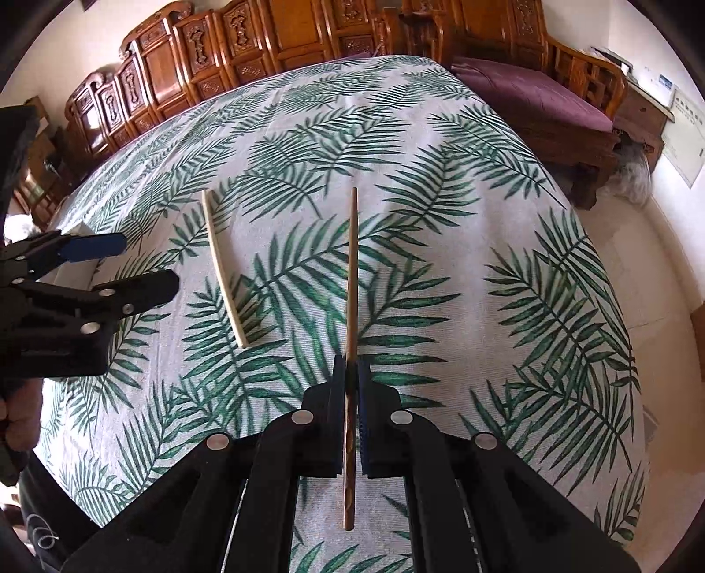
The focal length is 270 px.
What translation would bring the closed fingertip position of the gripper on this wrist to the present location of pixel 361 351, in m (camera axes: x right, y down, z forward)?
(0.005, -0.008, 0.014)

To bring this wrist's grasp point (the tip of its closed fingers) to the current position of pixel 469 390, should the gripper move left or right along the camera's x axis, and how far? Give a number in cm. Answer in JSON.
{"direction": "right", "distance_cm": 5.9}

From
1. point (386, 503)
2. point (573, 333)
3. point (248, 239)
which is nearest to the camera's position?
point (386, 503)

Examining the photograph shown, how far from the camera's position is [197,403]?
14.1 centimetres

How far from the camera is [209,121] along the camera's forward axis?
37.9 centimetres

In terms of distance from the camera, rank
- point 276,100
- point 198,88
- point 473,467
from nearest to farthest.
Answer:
point 473,467 → point 276,100 → point 198,88

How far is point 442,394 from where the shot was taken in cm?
12.5

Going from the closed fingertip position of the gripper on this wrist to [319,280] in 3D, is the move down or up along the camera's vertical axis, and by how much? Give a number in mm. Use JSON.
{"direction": "up", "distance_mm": 47}

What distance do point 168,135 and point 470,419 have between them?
2.247 feet

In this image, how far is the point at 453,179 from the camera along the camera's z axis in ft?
0.644

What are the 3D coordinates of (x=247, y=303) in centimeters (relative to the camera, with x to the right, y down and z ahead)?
(-6.8, 0.4, 16.9)

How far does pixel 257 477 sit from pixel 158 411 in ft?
0.473

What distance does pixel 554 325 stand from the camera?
129mm

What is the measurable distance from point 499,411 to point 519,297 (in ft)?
0.226

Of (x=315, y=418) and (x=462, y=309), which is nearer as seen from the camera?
(x=315, y=418)

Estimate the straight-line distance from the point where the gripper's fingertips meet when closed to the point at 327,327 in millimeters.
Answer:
34

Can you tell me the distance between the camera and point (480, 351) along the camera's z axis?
13.2cm

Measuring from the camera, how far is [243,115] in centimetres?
34.7

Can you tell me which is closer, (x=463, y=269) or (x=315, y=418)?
(x=315, y=418)

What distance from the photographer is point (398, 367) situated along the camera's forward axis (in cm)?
13.6

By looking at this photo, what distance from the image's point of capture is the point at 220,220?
0.707ft

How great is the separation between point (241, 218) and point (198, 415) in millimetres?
158

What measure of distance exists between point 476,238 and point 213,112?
1.805ft

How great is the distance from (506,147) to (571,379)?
0.227 metres

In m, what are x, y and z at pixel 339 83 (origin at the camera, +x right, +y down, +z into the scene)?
(-0.021, -0.360, 0.352)

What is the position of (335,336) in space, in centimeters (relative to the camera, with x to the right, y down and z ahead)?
(-0.8, 2.2, 14.9)
